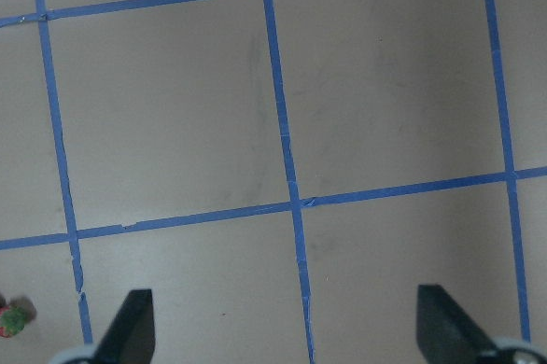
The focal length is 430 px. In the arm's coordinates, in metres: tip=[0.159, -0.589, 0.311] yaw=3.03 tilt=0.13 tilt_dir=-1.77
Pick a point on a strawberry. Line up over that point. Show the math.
Strawberry: pixel (10, 317)
Going straight down, the gripper lands at: (261, 202)
Gap right in the image: about -0.264 m
Gap up in the image: about -0.114 m
Image right, in the arm's axes = (cos(yaw), sin(yaw)) = (cos(3.03), sin(3.03)) = (-0.994, 0.111)
Image up, in the arm's axes = (-sin(yaw), cos(yaw)) = (-0.111, -0.994)
Move = gap right * image right + gap up * image up = -0.264 * (-0.994, 0.111) + (-0.114) * (-0.111, -0.994) = (0.275, 0.084) m
Goal = tip + move = (0.159, -0.589) + (0.275, 0.084) = (0.434, -0.505) m
Length of the move = sqrt(0.275^2 + 0.084^2) = 0.288 m
Lined up before the move (within 0.02 m)? 0.288 >= 0.02, so no
